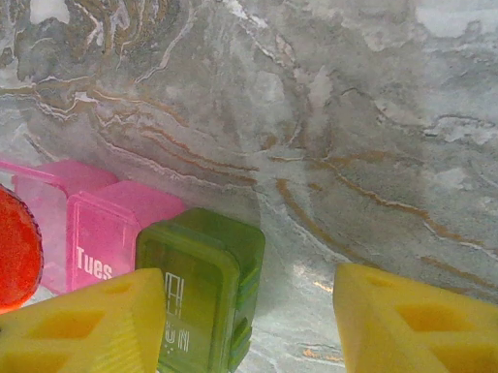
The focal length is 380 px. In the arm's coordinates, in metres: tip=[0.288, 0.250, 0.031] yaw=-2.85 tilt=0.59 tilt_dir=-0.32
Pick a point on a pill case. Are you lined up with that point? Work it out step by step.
Pill case: at (152, 218)
Where the gripper would land: (249, 284)
Offset right in the picture: about -0.027 m
Offset up in the picture: about 0.014 m
Picture right, in the arm's axes = (cos(yaw), sin(yaw)) = (cos(-2.85), sin(-2.85)) = (-0.958, -0.287)
Picture up, in the arm's axes = (-sin(yaw), cos(yaw)) = (0.287, -0.958)
Move = offset right * picture right + offset up * picture up = -0.027 * (-0.958, -0.287) + 0.014 * (0.287, -0.958) = (0.030, -0.006) m
Goal = tip + move = (0.288, 0.250) + (0.030, -0.006) = (0.318, 0.244) m
Length of the move = sqrt(0.030^2 + (-0.006)^2) = 0.031 m
Lined up (within 0.02 m)? 0.031 >= 0.02, so no
